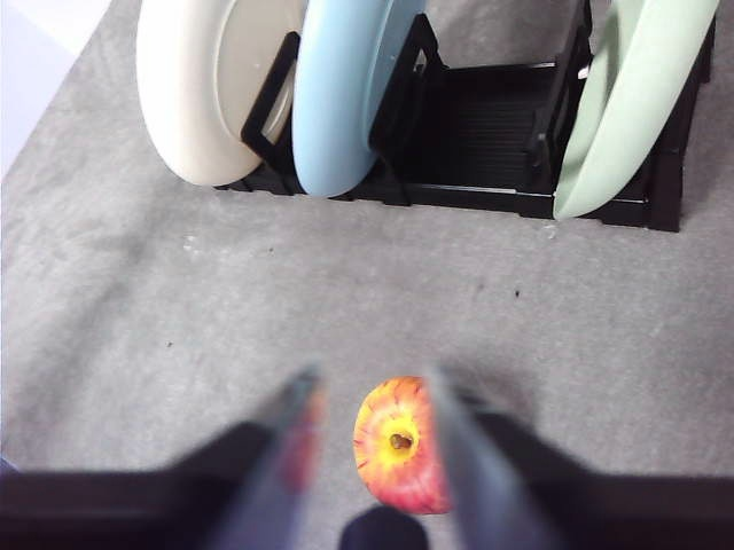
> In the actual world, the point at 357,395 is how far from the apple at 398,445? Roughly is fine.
94 mm
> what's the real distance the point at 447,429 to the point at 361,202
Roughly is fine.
319 mm
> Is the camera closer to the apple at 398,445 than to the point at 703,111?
yes
